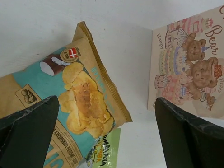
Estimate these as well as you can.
In the real scene, the chip bag seen at column 75, row 115 and the spot at pixel column 46, row 162 are separated by 6.9 centimetres, point to point.
In this image, the depth of the spot at pixel column 46, row 162 is roughly 23.0 centimetres.
The real-world distance between the spot at pixel column 67, row 22 and the spot at pixel column 70, row 51 is approximately 10.4 centimetres.
The chip bag seen at column 75, row 115 has a depth from the camera of 25.3 centimetres.
The depth at the spot at pixel column 20, row 126 is 9.2 centimetres.
As the crow flies, the spot at pixel column 21, row 84 to the spot at pixel column 196, row 67 is 31.6 centimetres.
Judging by eye, the spot at pixel column 21, row 84 is 24.6 centimetres from the camera.
